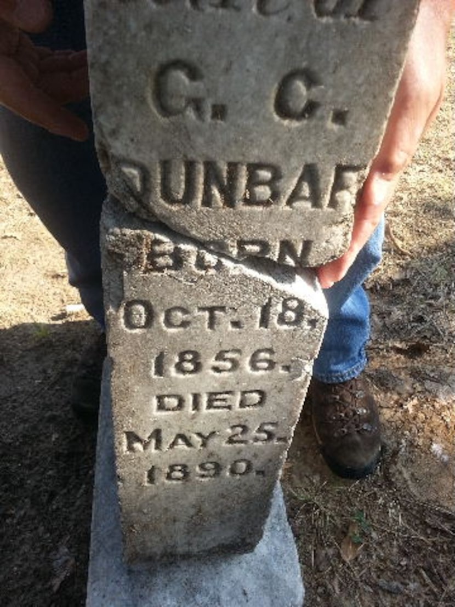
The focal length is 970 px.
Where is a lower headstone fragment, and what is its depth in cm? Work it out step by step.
Pixel: (199, 386)
Endpoints: (197, 244), (203, 550)
Span in pixels = sqrt((203 - 197)^2 + (550 - 244)^2) = 306 px
Physical span: about 39.8 cm
Depth = focal length * physical span / span in pixels = 970 * 39.8 / 306 = 126.2 cm
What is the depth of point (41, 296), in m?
2.237
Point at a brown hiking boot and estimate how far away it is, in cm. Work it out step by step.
Pixel: (346, 426)
Endpoints: (335, 384), (359, 477)
Span in pixels = sqrt((359 - 335)^2 + (477 - 384)^2) = 96 px
Physical span: about 17.9 cm
Depth = focal length * physical span / span in pixels = 970 * 17.9 / 96 = 180.9 cm
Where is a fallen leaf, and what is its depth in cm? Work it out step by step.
Pixel: (351, 543)
Endpoints: (346, 562), (357, 522)
Span in pixels = sqrt((357 - 346)^2 + (562 - 522)^2) = 41 px
Physical span: about 7.1 cm
Depth = focal length * physical span / span in pixels = 970 * 7.1 / 41 = 168.0 cm
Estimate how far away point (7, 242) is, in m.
2.410
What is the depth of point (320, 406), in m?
1.823
